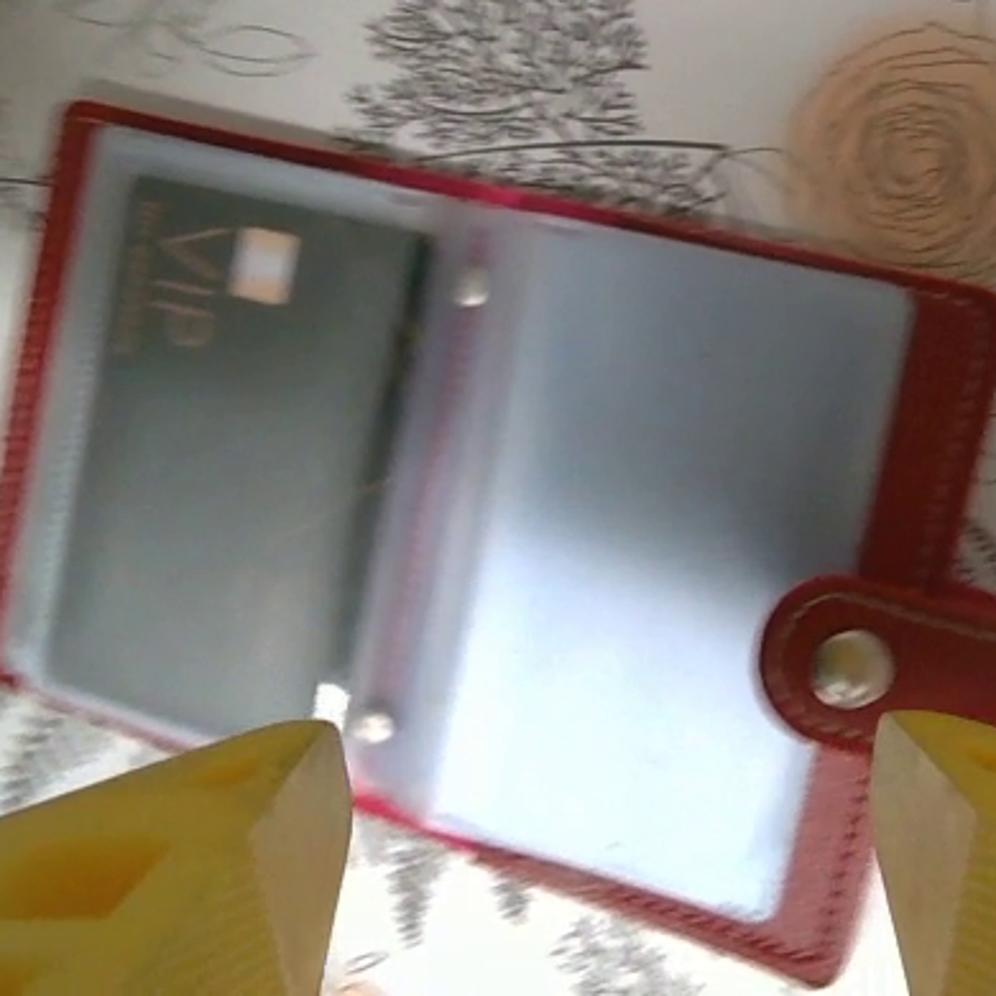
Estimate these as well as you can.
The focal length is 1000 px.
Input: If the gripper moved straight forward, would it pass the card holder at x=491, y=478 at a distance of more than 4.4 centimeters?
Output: no
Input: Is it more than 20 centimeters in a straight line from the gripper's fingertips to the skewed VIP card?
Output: no
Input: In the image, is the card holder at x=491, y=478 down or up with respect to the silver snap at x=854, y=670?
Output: up
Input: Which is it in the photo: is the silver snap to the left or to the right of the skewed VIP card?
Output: right
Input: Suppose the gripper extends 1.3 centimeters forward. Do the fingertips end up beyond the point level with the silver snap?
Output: no
